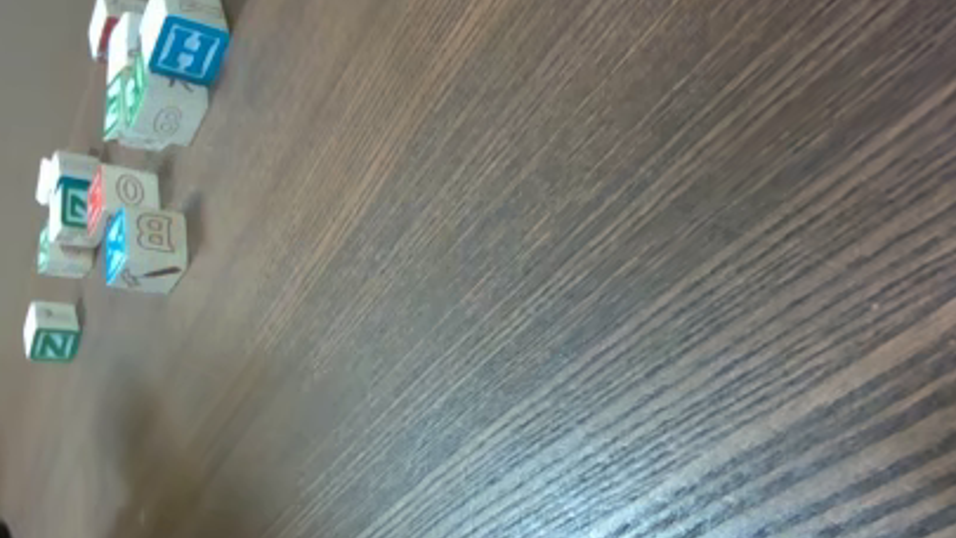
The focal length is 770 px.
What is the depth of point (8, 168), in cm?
63.6
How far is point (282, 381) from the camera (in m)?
0.270
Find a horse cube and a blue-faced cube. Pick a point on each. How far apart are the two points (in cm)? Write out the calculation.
Horse cube: pixel (142, 244), depth ≈ 34.7 cm
Blue-faced cube: pixel (185, 29), depth ≈ 33.3 cm
Gap across the image ≈ 9.5 cm
Depth gap = 34.7 - 33.3 = 1.4 cm
Total distance = √(gap across the image² + depth gap²) = √(9.5² + 1.4²) = 9.6 cm
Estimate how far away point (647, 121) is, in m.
0.150
